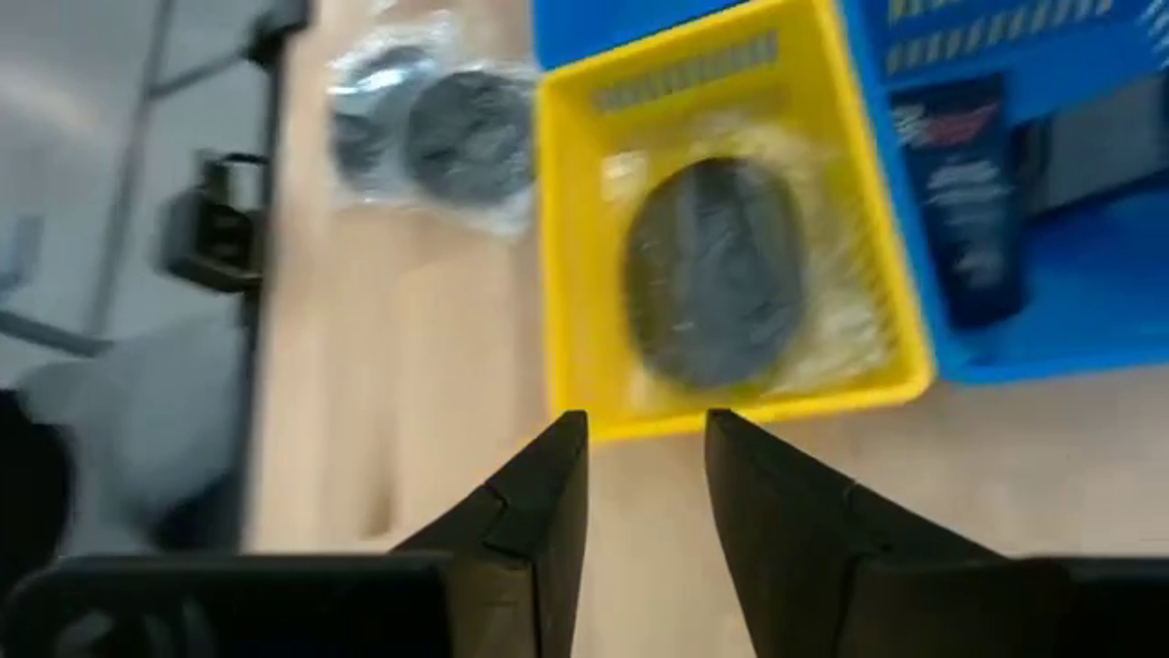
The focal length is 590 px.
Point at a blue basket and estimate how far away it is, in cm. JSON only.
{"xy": [1089, 328], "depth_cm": 19.3}
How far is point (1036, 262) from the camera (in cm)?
20.2
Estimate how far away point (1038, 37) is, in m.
0.222
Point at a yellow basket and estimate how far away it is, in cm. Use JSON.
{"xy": [764, 52], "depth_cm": 22.7}
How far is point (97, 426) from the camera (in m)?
0.667
